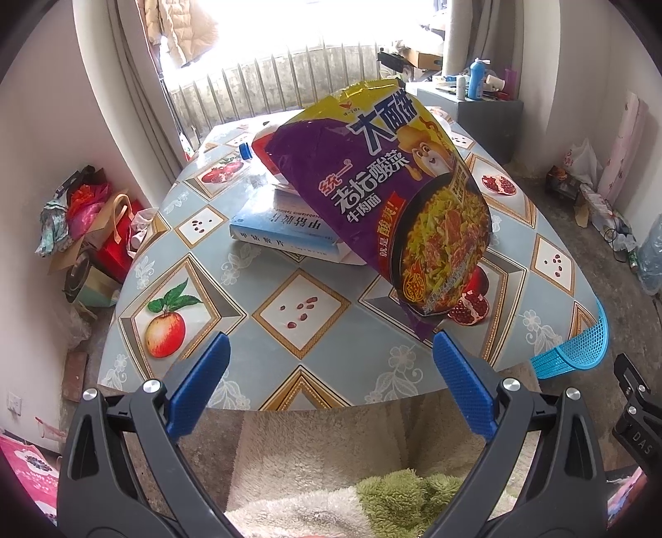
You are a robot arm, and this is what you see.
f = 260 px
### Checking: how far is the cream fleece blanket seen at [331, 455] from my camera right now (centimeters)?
Approx. 17.0 centimeters

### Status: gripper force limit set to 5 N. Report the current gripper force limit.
The gripper force limit is set to 5 N.

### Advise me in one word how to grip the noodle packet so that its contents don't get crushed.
Gently

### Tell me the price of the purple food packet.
I can't tell its price from a photo.

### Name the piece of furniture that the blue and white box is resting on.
The table

